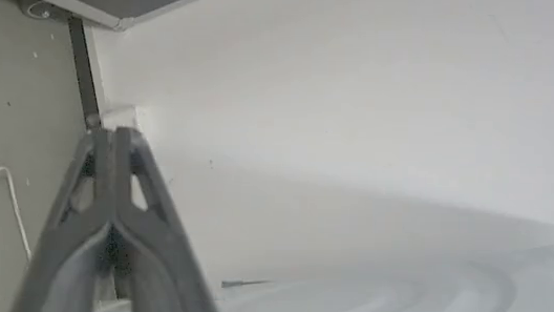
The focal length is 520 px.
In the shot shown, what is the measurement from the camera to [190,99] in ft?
3.895

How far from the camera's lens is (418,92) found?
108.2 cm

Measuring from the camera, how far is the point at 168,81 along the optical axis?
1.204 meters

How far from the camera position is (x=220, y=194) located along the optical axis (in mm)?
1160

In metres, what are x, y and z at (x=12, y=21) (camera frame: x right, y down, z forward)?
(-0.553, -0.286, 0.982)

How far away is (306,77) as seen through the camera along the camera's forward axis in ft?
3.701

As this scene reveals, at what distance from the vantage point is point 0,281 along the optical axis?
31.20 inches

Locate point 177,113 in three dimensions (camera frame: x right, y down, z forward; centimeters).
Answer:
(-22.6, -9.5, 119.3)

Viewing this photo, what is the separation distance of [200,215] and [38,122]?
16.38 inches

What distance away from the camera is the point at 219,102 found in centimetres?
117.1

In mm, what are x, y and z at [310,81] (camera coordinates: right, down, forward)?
(66, -155, 1125)

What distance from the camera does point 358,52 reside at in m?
1.108

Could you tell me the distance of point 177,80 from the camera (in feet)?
3.935
